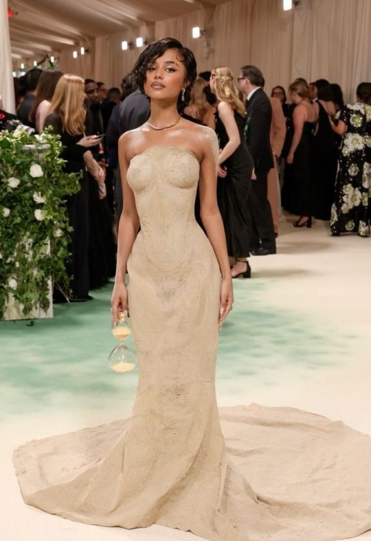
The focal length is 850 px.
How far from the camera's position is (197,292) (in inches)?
112

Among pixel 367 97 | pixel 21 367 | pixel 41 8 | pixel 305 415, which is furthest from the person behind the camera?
pixel 41 8

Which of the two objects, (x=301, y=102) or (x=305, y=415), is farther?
(x=301, y=102)

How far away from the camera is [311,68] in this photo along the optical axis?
12046 millimetres

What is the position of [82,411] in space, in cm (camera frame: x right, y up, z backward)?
(-47, -65, -393)

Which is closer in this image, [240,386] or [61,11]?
[240,386]

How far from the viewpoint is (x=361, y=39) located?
10968 mm

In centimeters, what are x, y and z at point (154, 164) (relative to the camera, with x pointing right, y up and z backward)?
(-10, 35, -279)

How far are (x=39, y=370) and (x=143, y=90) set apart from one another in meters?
2.13

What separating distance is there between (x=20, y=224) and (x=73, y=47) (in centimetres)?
1814

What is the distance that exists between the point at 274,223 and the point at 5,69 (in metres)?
3.74

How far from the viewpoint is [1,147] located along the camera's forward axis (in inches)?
210

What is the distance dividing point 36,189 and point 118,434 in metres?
2.31

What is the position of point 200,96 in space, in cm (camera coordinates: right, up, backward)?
(12, 144, -704)

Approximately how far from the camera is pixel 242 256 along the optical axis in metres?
7.00

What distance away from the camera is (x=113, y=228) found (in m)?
7.49

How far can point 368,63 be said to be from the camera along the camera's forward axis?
1087cm

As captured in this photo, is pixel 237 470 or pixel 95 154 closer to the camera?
pixel 237 470

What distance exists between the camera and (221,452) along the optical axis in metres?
2.91

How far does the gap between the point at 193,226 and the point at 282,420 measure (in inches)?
49.7

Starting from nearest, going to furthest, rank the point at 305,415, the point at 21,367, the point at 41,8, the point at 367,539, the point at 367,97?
the point at 367,539 → the point at 305,415 → the point at 21,367 → the point at 367,97 → the point at 41,8

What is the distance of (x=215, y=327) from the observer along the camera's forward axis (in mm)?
2887

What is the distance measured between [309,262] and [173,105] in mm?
5271
